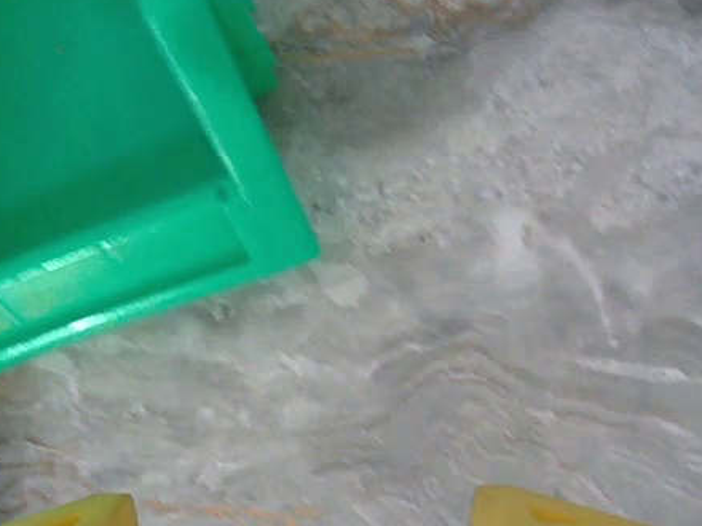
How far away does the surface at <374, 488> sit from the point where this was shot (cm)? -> 16.8 cm or so.
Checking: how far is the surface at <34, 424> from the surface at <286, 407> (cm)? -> About 8.1 cm.
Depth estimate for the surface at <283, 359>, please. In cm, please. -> 17.3 cm.
